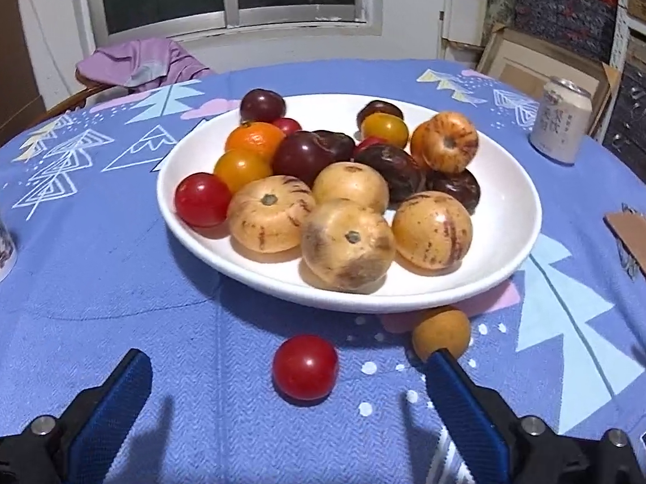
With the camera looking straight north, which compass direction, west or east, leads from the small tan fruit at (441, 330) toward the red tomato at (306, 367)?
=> West.
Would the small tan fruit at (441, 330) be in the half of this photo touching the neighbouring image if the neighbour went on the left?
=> No.
